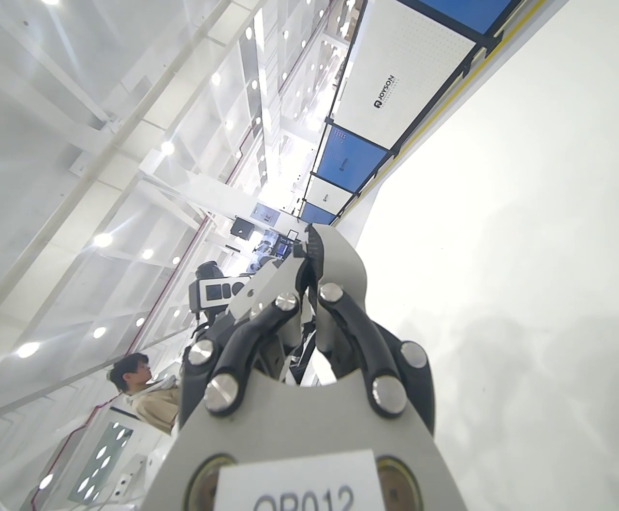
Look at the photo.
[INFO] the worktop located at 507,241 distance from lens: 20 cm
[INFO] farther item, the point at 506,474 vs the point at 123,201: the point at 123,201
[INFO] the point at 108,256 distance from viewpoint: 536 cm
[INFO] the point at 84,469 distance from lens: 476 cm
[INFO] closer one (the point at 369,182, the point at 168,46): the point at 369,182
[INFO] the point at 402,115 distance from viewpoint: 241 cm
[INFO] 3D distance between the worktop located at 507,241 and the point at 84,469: 873 cm
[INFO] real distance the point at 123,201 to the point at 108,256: 183 cm
